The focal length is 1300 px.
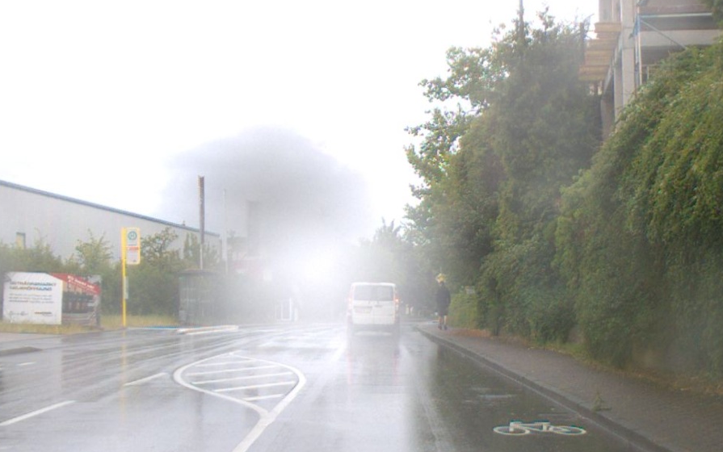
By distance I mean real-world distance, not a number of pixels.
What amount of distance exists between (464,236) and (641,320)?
1820cm

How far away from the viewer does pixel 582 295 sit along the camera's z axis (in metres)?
28.0

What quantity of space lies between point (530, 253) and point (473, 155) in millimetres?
10173

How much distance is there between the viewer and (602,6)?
34.9 metres

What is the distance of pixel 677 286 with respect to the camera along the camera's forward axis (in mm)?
18835

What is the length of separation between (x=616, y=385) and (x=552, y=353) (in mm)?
8396

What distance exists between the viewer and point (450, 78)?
55.6 meters

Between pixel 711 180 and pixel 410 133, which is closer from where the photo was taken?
pixel 711 180

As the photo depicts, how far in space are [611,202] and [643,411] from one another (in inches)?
292

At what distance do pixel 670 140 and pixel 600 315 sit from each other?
4.66m

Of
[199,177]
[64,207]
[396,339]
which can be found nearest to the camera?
[396,339]

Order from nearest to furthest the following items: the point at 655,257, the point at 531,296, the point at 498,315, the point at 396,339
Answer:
1. the point at 655,257
2. the point at 531,296
3. the point at 498,315
4. the point at 396,339

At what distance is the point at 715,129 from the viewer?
15.2 metres

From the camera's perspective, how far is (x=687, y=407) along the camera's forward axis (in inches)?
564

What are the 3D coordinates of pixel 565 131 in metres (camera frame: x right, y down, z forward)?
(5.13, -2.28, 32.74)

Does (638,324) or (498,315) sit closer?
(638,324)

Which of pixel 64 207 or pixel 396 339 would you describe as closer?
pixel 396 339

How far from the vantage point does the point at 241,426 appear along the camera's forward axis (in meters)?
13.9

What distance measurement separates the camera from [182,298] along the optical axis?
207 ft

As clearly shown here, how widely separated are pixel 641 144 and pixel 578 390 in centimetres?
465

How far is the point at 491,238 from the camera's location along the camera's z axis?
3787 cm

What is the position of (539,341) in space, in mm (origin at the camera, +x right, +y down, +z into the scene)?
(4129, 2564, 30115)

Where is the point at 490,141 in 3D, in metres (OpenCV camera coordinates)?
(3.87, -2.39, 38.91)
